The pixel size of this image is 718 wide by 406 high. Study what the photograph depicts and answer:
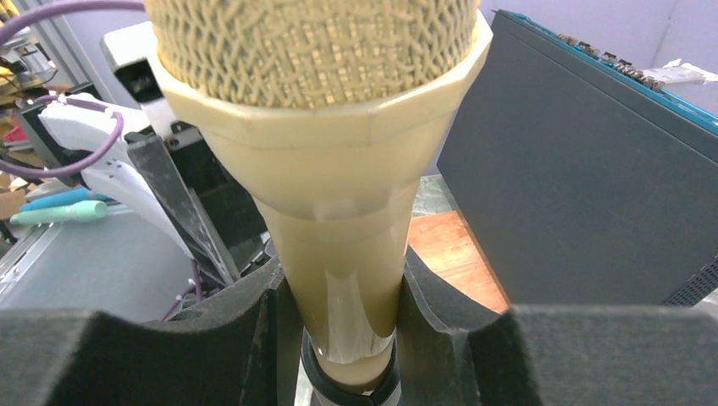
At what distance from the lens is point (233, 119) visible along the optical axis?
0.177ft

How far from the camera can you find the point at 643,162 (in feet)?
1.061

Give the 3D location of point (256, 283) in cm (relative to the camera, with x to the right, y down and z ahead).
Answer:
(-2.9, 2.2, 9.7)

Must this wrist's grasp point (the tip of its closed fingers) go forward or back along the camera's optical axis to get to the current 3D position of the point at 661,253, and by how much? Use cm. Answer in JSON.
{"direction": "forward", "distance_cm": 15.5}

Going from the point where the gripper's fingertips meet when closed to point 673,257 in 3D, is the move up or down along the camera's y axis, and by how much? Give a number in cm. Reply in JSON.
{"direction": "down", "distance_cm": 2.7}

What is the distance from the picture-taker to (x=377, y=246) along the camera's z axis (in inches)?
3.28

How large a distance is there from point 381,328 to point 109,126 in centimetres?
42.9

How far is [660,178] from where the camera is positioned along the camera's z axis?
0.309 m

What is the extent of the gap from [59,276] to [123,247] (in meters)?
0.112

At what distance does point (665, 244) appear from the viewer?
0.988 feet

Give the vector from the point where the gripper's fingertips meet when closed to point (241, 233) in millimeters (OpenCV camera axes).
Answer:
(-89, 6, 132)

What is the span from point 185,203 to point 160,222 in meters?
0.312

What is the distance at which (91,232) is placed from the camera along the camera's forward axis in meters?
0.766

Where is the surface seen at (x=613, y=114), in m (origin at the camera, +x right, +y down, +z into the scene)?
(0.243, -0.085, 0.356)

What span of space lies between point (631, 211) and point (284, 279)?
35.1 centimetres

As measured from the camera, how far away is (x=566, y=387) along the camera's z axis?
0.030m

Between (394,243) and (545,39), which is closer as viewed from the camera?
(394,243)

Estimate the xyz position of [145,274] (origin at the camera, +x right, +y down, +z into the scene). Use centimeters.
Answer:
(-39.2, 13.0, 64.7)

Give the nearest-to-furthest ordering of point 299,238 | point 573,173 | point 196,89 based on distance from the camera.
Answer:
point 196,89 < point 299,238 < point 573,173

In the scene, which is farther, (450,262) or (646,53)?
(646,53)

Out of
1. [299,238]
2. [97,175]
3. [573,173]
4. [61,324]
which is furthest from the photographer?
[97,175]

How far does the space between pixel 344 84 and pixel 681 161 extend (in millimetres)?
355

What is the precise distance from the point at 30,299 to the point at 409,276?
2.681 feet

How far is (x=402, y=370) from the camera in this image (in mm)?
114

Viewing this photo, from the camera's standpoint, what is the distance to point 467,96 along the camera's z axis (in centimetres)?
62.4

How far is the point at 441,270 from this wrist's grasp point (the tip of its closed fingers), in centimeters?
43.6

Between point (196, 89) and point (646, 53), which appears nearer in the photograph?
point (196, 89)
